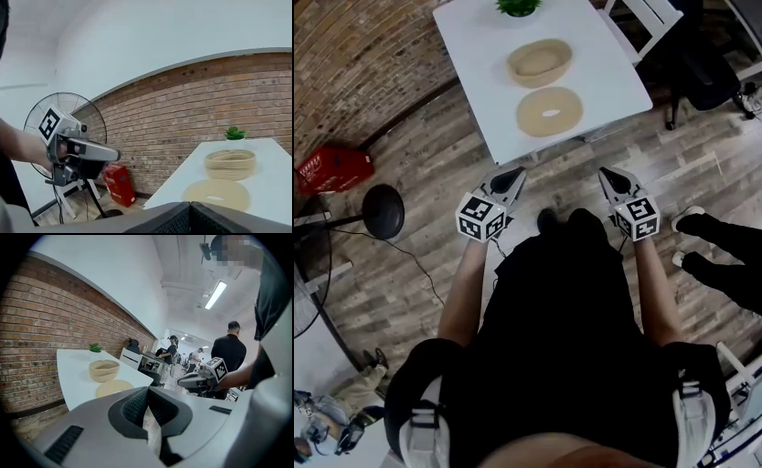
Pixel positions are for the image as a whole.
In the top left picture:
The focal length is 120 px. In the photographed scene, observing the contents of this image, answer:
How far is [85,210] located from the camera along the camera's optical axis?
5.315ft

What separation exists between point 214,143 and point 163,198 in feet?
2.229

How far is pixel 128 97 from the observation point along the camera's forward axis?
1.486m

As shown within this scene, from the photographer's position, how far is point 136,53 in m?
1.212

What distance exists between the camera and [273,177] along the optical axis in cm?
23.9

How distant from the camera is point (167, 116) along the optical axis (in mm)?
1193

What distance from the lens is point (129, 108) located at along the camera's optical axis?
149.5 cm

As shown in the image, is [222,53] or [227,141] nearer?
[227,141]

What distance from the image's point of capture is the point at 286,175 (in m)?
0.208

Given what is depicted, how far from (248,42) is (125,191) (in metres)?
2.046

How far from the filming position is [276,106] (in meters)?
0.590

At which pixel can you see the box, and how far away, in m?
[230,163], 0.342 m

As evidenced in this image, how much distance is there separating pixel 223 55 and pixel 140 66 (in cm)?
72.4

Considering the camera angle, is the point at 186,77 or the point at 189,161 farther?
the point at 186,77

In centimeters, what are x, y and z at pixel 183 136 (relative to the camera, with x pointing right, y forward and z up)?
(35.2, 109.8, -18.8)

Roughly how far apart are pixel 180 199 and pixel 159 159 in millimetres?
978

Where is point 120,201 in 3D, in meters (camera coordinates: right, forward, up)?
(-0.456, 1.546, -1.181)

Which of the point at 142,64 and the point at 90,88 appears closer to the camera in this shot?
the point at 142,64
